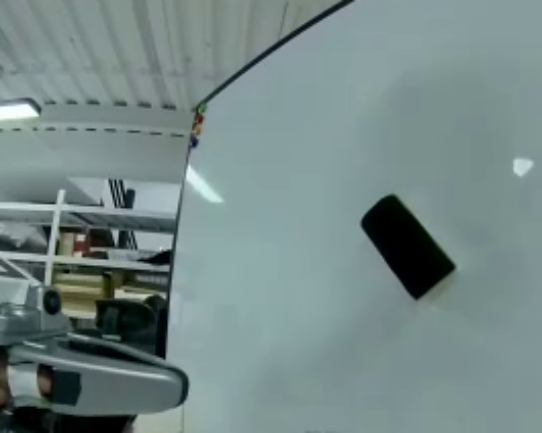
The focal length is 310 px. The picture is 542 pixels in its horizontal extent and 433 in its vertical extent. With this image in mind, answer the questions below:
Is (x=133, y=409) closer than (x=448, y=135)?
Yes

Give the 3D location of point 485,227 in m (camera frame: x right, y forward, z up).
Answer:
(0.212, 0.263, -0.004)

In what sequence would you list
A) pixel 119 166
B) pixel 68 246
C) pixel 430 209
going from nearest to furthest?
pixel 430 209, pixel 68 246, pixel 119 166

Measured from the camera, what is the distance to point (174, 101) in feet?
11.133

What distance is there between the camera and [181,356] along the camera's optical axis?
0.638 m

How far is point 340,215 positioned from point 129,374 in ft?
1.053

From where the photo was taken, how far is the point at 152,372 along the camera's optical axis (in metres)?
0.163

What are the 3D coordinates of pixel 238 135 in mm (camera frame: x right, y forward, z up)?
(-73, 695, 178)

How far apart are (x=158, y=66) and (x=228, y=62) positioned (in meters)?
0.682

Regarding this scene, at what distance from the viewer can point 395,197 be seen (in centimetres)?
32.5

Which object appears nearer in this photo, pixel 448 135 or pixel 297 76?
pixel 448 135

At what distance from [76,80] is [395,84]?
3647mm

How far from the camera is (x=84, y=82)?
3072 millimetres

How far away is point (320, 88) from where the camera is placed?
1.732 ft

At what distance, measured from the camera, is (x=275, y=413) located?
39.3 centimetres

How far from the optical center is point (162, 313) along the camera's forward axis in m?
0.763

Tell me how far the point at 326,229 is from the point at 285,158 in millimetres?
175

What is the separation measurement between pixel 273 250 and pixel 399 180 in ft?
0.752

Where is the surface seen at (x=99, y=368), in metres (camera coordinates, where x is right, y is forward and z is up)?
(-0.099, 0.151, -0.079)

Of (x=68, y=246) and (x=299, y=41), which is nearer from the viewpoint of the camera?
(x=299, y=41)

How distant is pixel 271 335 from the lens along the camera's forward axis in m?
0.443

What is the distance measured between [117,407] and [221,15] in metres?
2.592

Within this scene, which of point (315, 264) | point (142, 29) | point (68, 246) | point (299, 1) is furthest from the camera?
point (68, 246)
